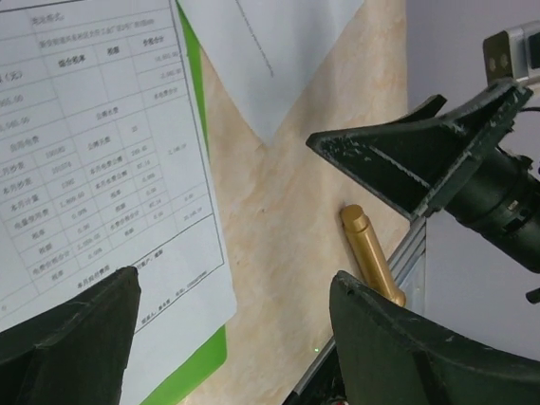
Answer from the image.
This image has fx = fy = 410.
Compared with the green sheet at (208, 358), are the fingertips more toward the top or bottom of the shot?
top

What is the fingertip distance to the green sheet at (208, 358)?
23.0 centimeters

